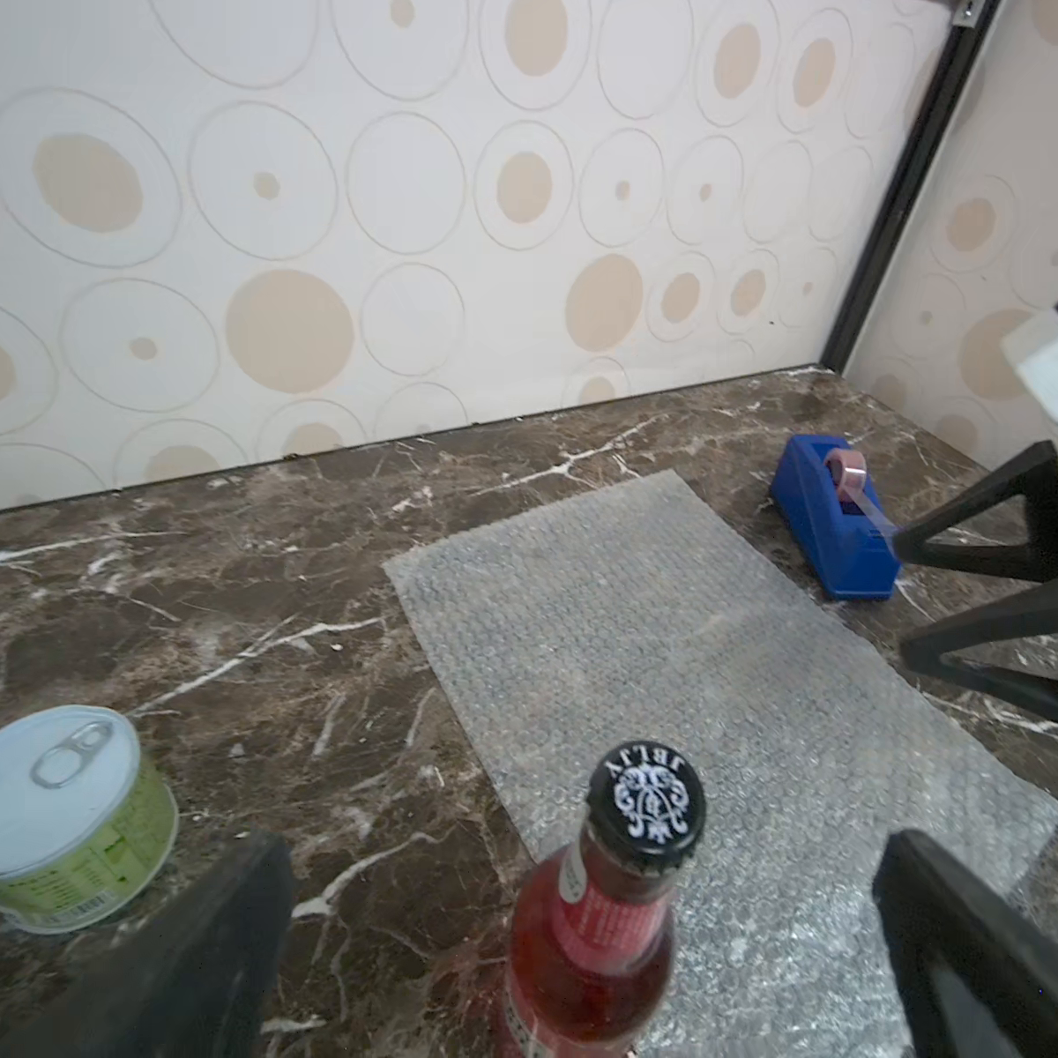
Suppose a radar at the camera lens pinged once. Would the echo off the blue tape dispenser arrive before the echo off the bottle at pixel (594, 924)? no
In photo terms, if a rope tied to the blue tape dispenser is pulled leftwards, does the blue tape dispenser move toward the centre or away from the centre? toward the centre
With y growing downward, would a filter keeping objects whose y is smaller than the y of the blue tape dispenser keep the bottle at pixel (594, 924)? no
From the camera's view, the space between the bottle at pixel (594, 924) and the blue tape dispenser lies on which side of the bottle at pixel (594, 924), left or right? right
Advising a photographer using on-camera flash on two matching objects: which risks being overexposed, the bottle at pixel (594, 924) or the blue tape dispenser? the bottle
